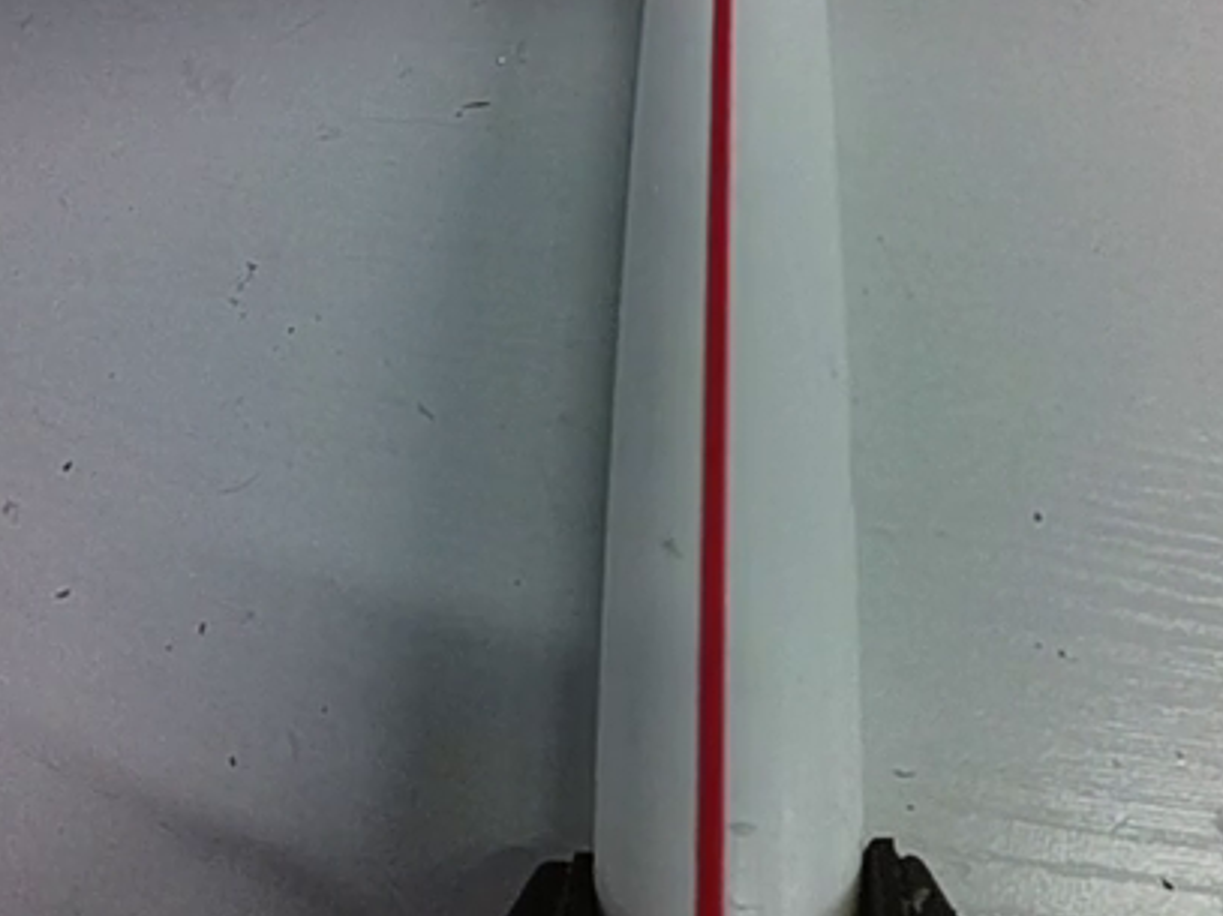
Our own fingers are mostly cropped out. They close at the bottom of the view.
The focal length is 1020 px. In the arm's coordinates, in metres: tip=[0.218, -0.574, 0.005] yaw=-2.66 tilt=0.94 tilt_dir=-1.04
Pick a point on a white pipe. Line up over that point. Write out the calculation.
White pipe: at (776, 830)
Spot straight below the gripper: (743, 895)
Error right in the picture ≈ 0.003 m
Error up in the picture ≈ 0.006 m
Picture right, in the arm's axes = (cos(yaw), sin(yaw)) = (cos(-2.66), sin(-2.66)) = (-0.886, -0.463)
Picture up, in the arm's axes = (-sin(yaw), cos(yaw)) = (0.463, -0.886)
Move = error right × picture right + error up × picture up = 0.003 × (-0.886, -0.463) + 0.006 × (0.463, -0.886) = (0.000, -0.007) m
Target = tip + move = (0.218, -0.574) + (0.000, -0.007) = (0.218, -0.581) m
Distance to move = √(0.000² + (-0.007)²) = 0.007 m
Lined up before the move (within 0.02 m)? 0.007 < 0.02, so yes
